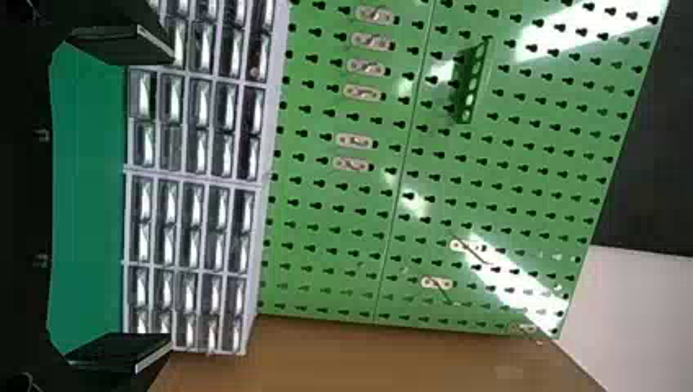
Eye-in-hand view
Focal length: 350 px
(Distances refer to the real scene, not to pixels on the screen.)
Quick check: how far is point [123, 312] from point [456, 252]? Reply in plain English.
The distance is about 68.6 cm.
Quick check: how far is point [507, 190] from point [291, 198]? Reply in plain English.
The distance is about 48.0 cm.
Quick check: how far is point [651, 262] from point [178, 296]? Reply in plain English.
The distance is about 121.3 cm.
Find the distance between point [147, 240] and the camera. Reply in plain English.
Roughly 60.5 cm from the viewpoint.
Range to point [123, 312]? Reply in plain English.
It's roughly 62.7 cm from the lens.
